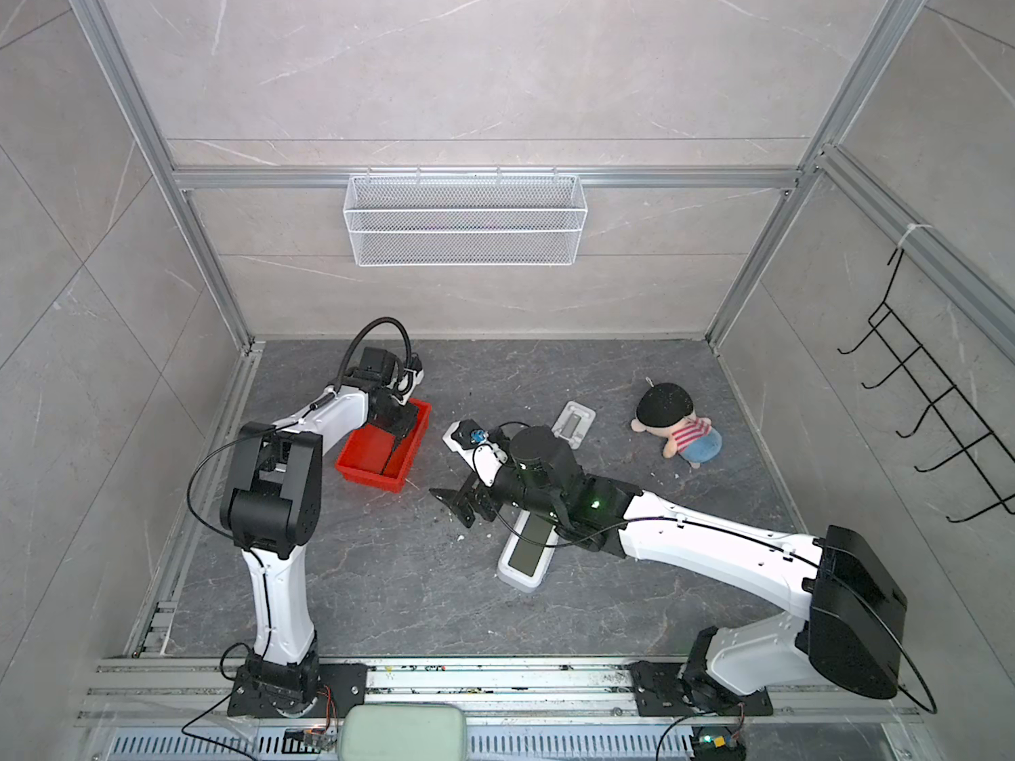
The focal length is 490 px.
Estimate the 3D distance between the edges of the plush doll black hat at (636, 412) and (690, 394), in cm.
11.0
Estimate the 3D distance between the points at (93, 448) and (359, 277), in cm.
61.2
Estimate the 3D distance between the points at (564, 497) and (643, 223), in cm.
69.9
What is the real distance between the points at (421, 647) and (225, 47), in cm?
100.5
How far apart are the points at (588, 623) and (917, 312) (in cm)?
70.0
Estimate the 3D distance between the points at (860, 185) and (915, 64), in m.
0.175
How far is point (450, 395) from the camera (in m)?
1.121
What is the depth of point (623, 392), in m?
1.135
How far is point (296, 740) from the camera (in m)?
0.734
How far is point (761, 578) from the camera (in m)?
0.464
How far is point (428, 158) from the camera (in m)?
0.925
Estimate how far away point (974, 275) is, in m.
0.644
